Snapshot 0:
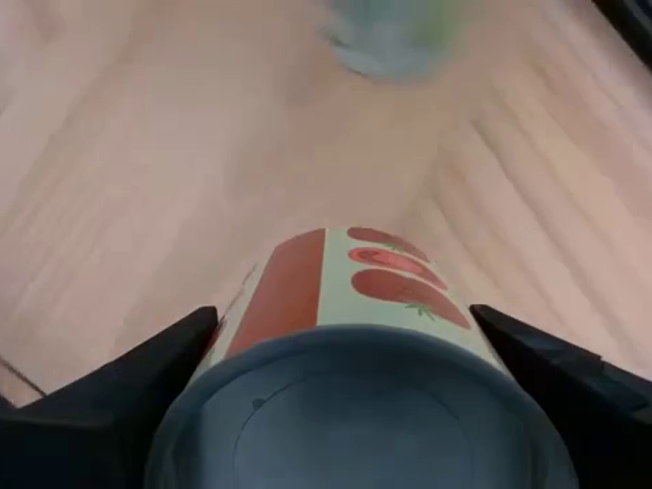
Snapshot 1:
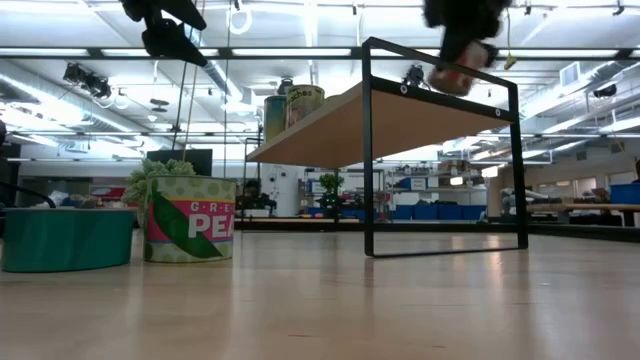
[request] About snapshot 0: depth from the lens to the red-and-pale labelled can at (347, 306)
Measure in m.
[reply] 0.069 meters
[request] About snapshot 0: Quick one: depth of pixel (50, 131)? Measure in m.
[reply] 0.208 meters
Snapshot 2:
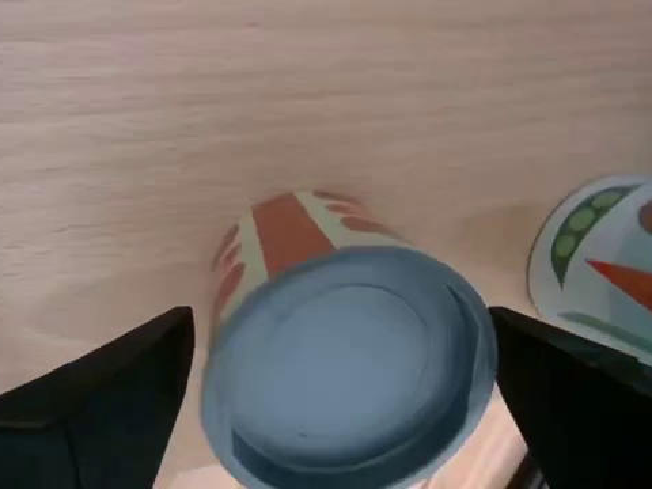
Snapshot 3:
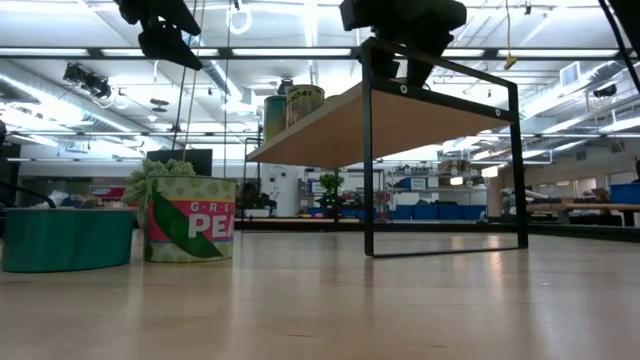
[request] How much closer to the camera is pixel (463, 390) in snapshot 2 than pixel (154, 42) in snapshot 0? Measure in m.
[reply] 0.109 meters
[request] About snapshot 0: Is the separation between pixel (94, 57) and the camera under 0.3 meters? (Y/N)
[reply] Y
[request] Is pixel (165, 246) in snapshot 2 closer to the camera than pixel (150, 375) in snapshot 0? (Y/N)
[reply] N
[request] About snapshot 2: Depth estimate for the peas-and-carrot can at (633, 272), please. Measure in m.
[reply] 0.124 meters
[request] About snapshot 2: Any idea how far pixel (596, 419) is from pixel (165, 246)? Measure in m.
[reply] 0.113 meters
